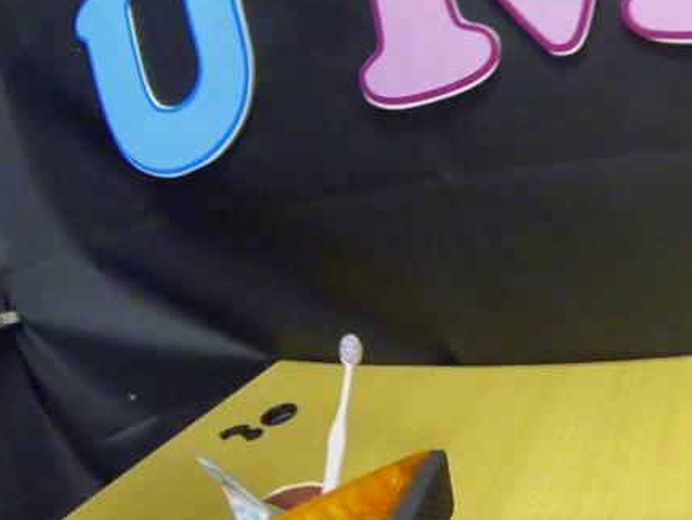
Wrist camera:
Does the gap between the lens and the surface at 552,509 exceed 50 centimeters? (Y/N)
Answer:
N
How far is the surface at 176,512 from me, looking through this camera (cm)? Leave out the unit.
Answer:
43.8
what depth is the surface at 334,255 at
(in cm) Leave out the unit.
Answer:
54.3
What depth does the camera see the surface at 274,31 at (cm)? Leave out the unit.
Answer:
42.8
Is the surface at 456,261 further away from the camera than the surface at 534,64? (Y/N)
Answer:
Y
